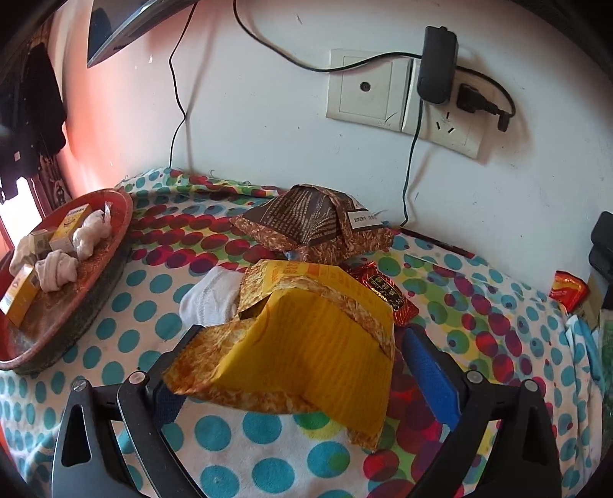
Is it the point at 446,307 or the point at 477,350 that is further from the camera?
the point at 446,307

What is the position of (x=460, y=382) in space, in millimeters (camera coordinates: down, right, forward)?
(43, 54, 61)

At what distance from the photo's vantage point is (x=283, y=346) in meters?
0.072

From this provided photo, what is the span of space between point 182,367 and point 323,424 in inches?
3.70

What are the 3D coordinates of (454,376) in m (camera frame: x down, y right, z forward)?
(0.042, 0.053, 0.064)

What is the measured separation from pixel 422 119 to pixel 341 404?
0.812ft

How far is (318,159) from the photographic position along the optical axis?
276 mm

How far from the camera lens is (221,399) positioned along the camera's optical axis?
0.061 metres

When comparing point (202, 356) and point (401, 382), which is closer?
point (202, 356)

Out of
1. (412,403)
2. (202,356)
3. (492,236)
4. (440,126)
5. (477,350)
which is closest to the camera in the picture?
(202,356)

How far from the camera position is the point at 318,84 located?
0.699 ft

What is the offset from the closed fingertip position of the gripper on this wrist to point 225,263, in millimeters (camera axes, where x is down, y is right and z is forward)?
(-33, -78, 85)

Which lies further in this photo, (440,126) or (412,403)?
(440,126)

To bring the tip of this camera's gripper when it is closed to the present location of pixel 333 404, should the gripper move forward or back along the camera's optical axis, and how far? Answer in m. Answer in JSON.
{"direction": "back", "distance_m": 0.063}

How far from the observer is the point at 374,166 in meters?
0.249

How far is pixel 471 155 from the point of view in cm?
18.3

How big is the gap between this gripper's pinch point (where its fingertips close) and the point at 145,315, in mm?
142

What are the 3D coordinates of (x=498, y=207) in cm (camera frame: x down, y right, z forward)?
(-6.1, 22.1, 19.9)

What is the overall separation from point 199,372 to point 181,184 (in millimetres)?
351

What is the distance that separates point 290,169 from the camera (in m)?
0.303

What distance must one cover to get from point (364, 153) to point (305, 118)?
0.083 metres

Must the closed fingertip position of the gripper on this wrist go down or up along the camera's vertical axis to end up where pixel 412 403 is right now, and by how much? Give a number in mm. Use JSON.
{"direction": "down", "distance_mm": 58}

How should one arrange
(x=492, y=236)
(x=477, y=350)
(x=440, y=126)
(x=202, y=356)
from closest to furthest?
(x=202, y=356) < (x=477, y=350) < (x=440, y=126) < (x=492, y=236)

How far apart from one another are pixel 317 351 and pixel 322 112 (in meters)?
0.258

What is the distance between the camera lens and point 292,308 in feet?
0.251

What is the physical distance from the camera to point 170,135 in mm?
357

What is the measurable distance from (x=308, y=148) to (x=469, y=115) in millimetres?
196
